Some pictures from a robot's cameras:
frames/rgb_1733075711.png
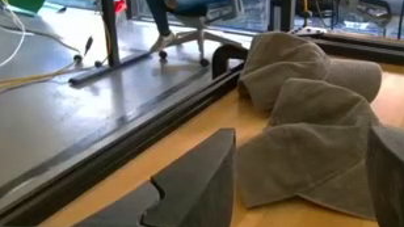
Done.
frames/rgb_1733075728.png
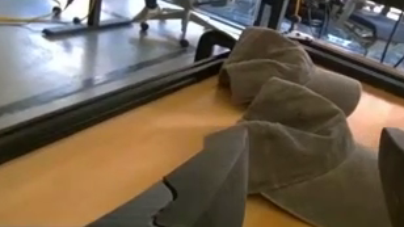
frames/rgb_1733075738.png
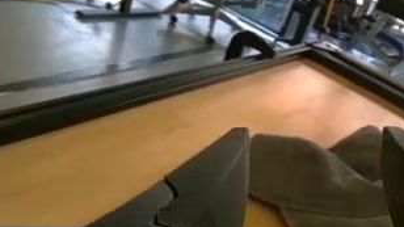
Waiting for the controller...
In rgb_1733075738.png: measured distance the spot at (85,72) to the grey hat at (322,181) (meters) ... 2.3
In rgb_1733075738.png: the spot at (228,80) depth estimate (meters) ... 0.6
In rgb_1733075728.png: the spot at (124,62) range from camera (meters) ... 3.0
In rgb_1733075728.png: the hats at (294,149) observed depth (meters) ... 0.4
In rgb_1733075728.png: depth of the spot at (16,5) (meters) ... 3.6
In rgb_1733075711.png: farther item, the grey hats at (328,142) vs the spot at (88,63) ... spot at (88,63)
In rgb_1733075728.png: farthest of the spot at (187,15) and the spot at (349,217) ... spot at (187,15)
